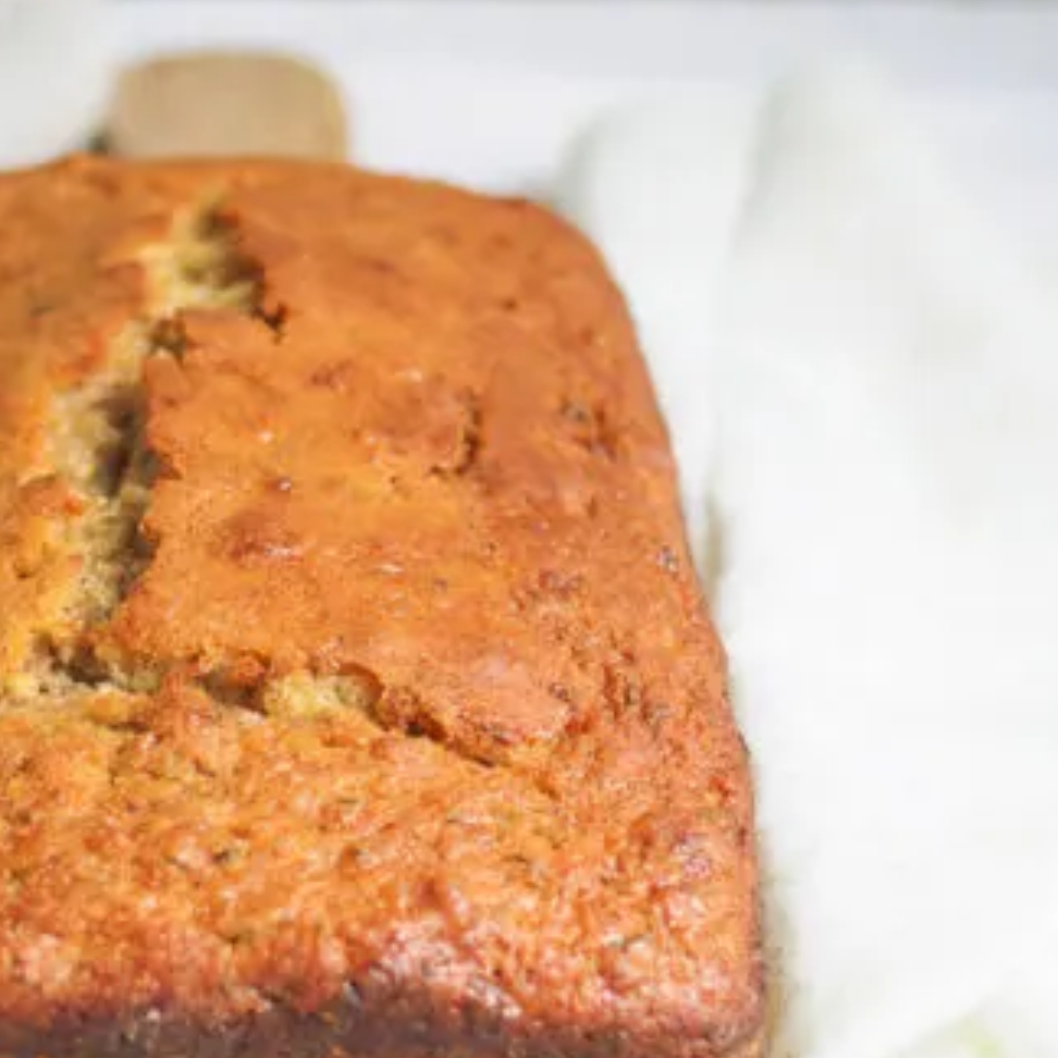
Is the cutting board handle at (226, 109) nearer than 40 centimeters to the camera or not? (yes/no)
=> no
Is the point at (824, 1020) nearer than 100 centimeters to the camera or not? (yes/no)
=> yes
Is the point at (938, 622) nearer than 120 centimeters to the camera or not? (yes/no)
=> yes
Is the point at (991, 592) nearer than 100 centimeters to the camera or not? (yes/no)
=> yes
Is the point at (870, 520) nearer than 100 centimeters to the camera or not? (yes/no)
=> yes
